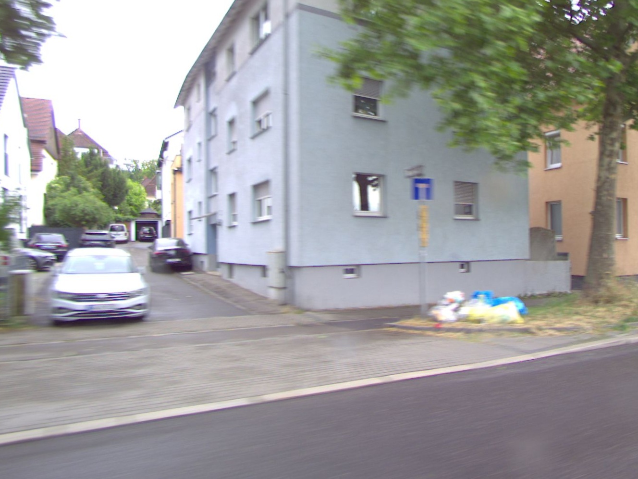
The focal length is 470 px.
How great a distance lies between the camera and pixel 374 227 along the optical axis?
520 inches

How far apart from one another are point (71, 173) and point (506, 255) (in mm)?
34469

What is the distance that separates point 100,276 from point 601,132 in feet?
36.8

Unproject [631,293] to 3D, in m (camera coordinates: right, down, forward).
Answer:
(6.36, 1.05, 9.20)

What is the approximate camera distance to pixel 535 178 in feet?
67.3

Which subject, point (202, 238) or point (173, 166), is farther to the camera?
point (173, 166)

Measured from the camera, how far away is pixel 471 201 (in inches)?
596

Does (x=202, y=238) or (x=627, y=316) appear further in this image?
(x=202, y=238)

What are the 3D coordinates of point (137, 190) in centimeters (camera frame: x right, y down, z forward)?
(-2496, -650, 6758)

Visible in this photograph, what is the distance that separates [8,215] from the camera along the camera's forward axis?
10.5 metres

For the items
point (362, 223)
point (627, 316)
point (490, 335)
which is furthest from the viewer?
point (362, 223)

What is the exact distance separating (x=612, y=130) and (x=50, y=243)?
1026 inches

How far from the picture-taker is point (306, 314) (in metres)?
11.1

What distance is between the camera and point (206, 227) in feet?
69.3

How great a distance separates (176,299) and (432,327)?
8.16 meters

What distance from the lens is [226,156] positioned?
699 inches

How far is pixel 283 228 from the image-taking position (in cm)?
1273

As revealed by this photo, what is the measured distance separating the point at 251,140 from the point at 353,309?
635 cm

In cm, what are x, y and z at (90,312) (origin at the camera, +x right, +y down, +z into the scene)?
(-460, 141, 991)

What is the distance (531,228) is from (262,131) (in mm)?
10166

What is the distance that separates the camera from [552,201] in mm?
20161

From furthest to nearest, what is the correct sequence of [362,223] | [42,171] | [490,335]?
[42,171] > [362,223] > [490,335]

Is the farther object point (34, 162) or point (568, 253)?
point (34, 162)
